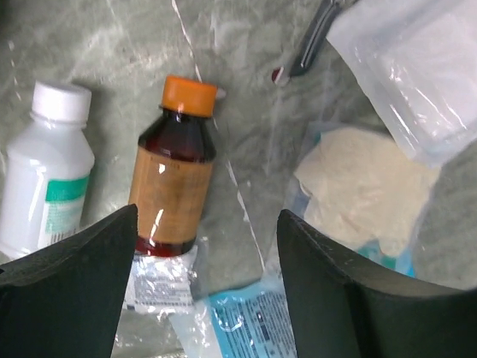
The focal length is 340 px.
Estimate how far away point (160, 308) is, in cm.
23.2
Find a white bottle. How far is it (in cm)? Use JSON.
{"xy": [51, 157], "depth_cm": 17.6}
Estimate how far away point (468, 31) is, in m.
0.178
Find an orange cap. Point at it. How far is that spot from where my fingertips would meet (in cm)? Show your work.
Where the fingertips would meet: pixel (206, 214), depth ≈ 14.9 cm
Orange cap: pixel (190, 97), depth ≈ 17.2 cm
Forward = object depth - fingertip depth = 17.2 - 14.9 = 2.3 cm
Right of the fingertips ≈ -1.0 cm
Down from the fingertips ≈ -5.7 cm
Straight-line distance = √(forward² + right² + down²) = √(2.3² + (-1.0)² + (-5.7)²) = 6.2 cm
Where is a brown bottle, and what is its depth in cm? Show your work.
Pixel: (176, 151)
Opposite edges: (152, 254), (192, 81)
Span in pixels = √((192 - 152)² + (254 - 81)²) = 178 px
Actual span ≈ 9.7 cm
Distance from the camera = focal length · actual span / span in pixels = 340 · 9.7 / 178 = 18.5 cm
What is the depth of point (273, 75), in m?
0.202
